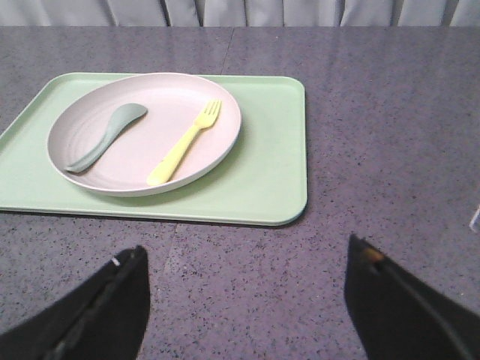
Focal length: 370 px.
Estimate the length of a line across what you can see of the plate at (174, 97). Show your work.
Actual size ≈ 22.0 cm
Opposite edges: (48, 150), (240, 118)
Size in the image = √((240 - 48)² + (150 - 118)²) = 195 px
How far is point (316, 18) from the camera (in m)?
0.688
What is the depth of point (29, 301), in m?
0.321
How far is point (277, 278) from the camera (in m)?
0.323
